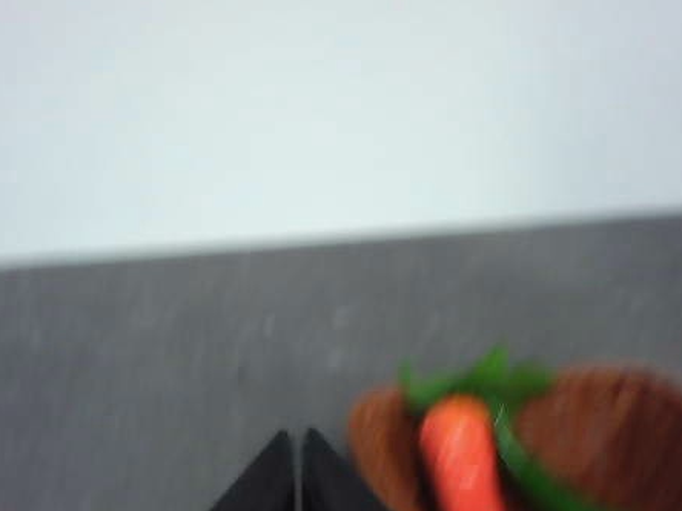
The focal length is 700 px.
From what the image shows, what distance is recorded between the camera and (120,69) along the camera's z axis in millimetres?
699

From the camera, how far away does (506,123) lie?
2.646ft

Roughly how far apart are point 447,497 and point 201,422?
0.211 m

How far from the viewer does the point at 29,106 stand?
69.7 centimetres

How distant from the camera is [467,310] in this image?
2.126 feet

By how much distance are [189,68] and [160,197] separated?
14.3 centimetres

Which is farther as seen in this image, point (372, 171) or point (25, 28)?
point (372, 171)

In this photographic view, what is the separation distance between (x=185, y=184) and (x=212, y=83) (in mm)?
114

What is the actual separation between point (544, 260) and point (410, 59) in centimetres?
25.6

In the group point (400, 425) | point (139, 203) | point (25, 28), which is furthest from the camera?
point (139, 203)

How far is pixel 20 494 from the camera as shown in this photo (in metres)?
0.425

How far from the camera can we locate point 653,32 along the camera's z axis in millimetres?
794

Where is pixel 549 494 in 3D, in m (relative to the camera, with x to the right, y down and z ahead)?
(0.109, 0.126, 0.371)

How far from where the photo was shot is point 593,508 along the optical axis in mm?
362

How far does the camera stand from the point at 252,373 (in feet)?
1.813

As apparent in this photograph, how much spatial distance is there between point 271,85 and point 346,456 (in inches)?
16.76

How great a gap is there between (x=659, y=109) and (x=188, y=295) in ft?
1.901

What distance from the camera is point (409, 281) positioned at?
712 millimetres

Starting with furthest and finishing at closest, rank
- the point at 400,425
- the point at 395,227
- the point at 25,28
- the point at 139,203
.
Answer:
the point at 395,227
the point at 139,203
the point at 25,28
the point at 400,425

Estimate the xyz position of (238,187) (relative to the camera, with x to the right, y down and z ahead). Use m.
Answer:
(-0.114, -0.075, 0.774)

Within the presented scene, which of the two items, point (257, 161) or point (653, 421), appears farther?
point (257, 161)

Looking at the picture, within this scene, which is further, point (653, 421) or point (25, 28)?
point (25, 28)

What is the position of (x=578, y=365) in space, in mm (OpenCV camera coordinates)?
(187, 88, 559)
